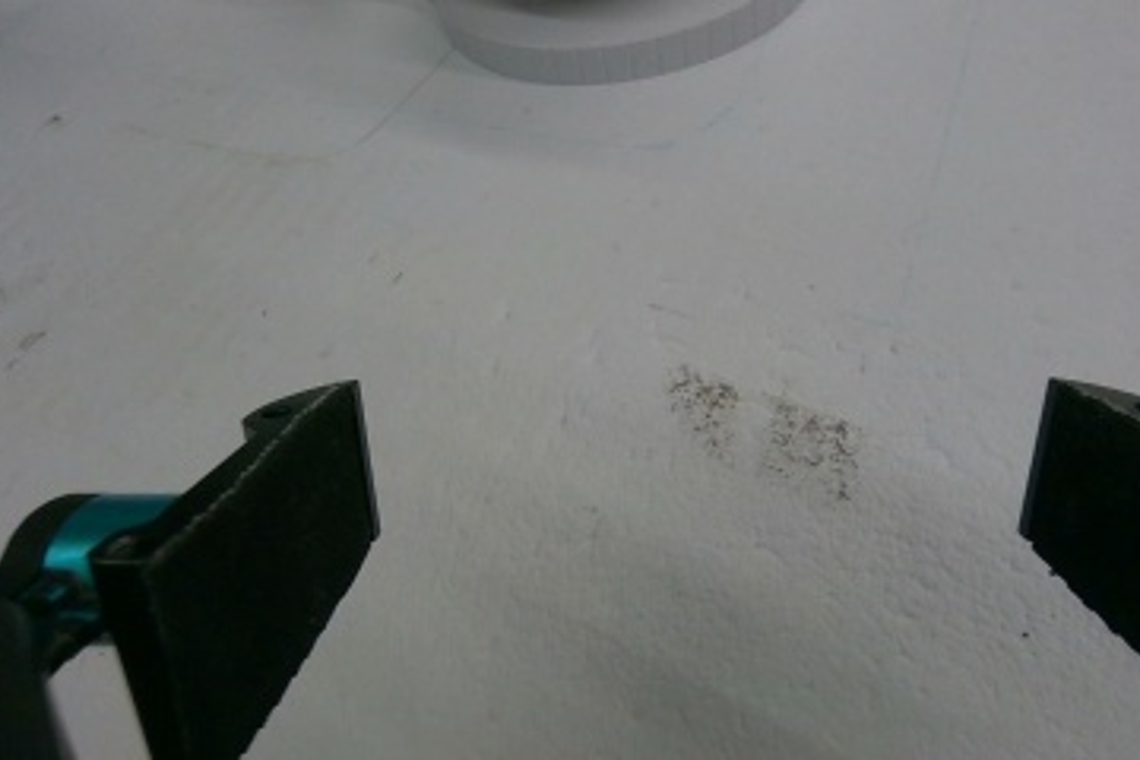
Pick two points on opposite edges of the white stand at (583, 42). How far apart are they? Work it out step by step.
True size ≈ 11.9 cm
Edges: (454, 42), (745, 42)
Apparent size = 745 − 454 = 291 px
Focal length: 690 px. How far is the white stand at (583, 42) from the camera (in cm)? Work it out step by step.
Distance from the camera = focal length × true size ÷ apparent size = 690 × 11.9 ÷ 291 = 28.2 cm
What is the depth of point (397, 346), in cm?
20.2
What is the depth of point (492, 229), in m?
0.224
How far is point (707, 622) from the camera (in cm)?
14.6
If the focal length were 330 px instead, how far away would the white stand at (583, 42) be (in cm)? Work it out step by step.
Distance from the camera = focal length × true size ÷ apparent size = 330 × 11.9 ÷ 291 = 13.5 cm
